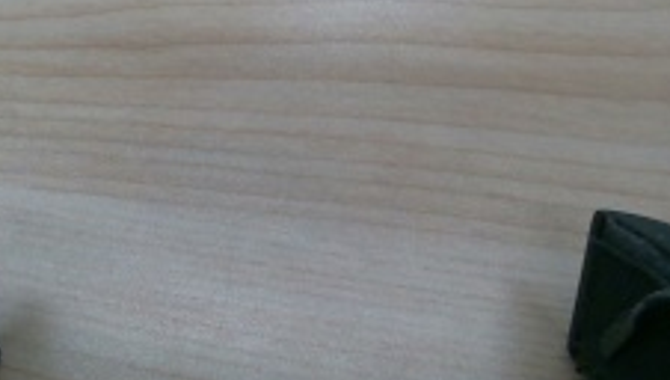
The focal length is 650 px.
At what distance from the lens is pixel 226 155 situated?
0.115m

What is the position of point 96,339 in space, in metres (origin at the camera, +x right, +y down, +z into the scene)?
(-0.037, 0.024, 0.096)

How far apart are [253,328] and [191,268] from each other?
0.56 inches

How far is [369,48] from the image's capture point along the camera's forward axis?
0.131 metres

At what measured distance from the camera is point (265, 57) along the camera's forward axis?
0.414ft

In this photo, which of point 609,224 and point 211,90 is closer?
point 609,224

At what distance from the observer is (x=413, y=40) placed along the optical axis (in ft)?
0.437

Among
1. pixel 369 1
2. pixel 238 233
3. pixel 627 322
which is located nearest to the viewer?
pixel 627 322

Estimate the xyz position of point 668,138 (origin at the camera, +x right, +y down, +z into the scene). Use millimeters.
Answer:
(60, -10, 131)

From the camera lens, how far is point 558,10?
142 millimetres

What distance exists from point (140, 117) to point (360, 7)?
5.1 cm

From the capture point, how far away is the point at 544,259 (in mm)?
115

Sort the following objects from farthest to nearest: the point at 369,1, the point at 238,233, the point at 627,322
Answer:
1. the point at 369,1
2. the point at 238,233
3. the point at 627,322

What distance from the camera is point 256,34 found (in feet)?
0.421

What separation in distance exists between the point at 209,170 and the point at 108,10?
0.043 meters

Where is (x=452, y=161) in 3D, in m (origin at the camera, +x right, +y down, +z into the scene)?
(0.020, -0.005, 0.121)

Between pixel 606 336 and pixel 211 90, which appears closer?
pixel 606 336

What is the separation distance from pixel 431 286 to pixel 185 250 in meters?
0.041

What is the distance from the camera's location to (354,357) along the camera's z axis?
102 mm

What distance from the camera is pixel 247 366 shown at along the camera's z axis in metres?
0.099

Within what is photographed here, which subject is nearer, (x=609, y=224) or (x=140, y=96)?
(x=609, y=224)

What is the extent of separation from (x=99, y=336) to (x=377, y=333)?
0.044 m

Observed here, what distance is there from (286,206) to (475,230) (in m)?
0.033
